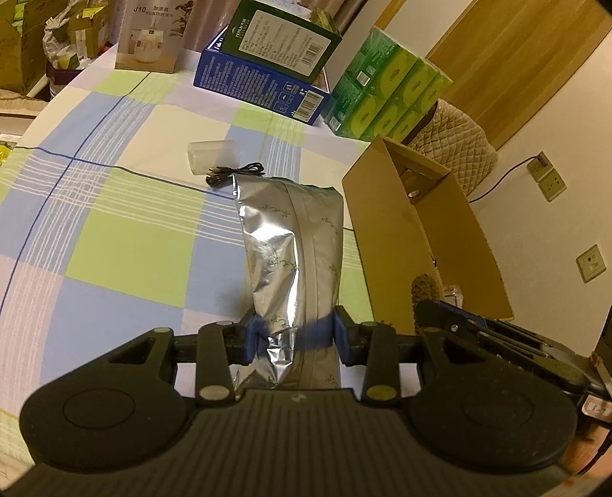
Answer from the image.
* **camera-to-point column 128, row 91 distance:** 0.412 metres
* **camera-to-point column 214, row 383 distance:** 0.065 metres
* **camera-to-point column 191, row 177 distance:** 0.390 metres
* **camera-to-point column 436, row 308 distance:** 0.202 metres
* **camera-to-point column 272, row 365 distance:** 0.127 metres
* **camera-to-point column 289, row 258 distance:** 0.137 metres
* **real distance point column 467, row 296 to point column 272, row 365:** 0.473 metres
